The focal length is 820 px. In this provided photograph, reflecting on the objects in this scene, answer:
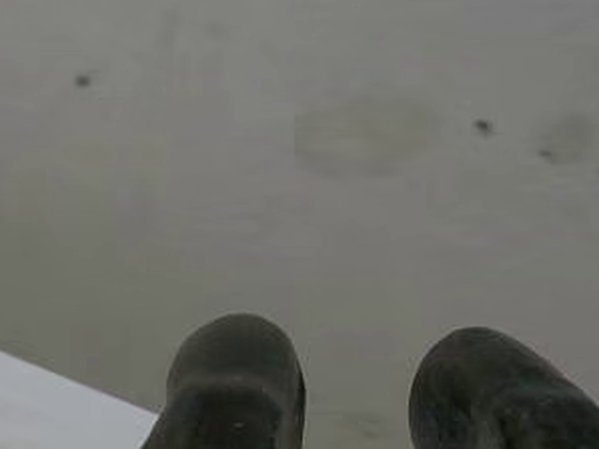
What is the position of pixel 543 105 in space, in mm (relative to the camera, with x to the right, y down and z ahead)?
(117, -57, 398)

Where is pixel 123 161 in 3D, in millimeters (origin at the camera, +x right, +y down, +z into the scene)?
(-105, -37, 493)

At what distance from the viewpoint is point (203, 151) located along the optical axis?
0.471m

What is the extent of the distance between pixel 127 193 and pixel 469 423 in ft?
1.427

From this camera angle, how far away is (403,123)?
425 mm

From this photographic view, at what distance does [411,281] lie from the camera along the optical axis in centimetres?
44.3

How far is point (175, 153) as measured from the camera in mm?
478

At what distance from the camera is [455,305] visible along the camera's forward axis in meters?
0.436

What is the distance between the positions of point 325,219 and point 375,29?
0.341ft

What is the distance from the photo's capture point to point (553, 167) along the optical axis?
40.2 centimetres

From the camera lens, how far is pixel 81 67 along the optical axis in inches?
19.19

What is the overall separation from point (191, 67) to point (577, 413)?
1.346 feet

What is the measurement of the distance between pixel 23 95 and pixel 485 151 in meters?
0.283

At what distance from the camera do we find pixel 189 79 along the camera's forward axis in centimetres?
46.4

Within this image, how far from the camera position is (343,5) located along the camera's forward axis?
0.422 meters

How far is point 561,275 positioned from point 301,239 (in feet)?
0.465

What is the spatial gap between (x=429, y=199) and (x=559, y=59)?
9.3cm

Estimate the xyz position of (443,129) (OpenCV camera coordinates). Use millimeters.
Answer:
(73, -48, 418)
